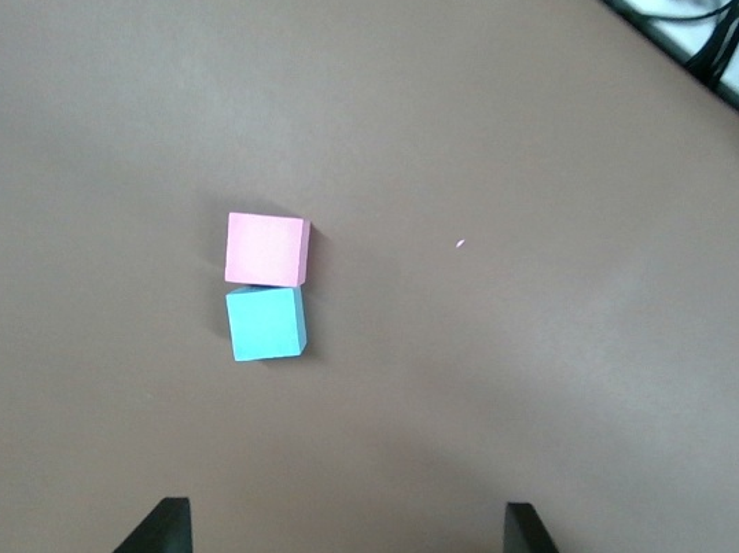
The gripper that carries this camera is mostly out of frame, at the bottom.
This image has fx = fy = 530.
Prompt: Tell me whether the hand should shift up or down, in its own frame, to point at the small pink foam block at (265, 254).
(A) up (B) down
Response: A

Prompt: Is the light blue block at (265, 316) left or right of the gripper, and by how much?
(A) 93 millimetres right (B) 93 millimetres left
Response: B

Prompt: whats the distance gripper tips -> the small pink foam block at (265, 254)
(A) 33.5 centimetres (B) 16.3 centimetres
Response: A

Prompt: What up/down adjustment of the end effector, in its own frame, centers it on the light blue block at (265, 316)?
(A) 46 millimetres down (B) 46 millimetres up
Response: B

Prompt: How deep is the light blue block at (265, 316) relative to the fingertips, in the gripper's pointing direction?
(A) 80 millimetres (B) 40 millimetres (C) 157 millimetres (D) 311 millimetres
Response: D

